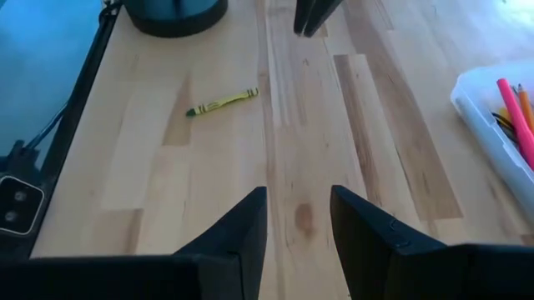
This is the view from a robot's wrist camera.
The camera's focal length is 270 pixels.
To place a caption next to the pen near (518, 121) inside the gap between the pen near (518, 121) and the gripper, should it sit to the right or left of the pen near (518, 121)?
Left.
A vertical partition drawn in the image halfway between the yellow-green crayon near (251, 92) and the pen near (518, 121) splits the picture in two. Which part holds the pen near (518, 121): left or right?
Right.
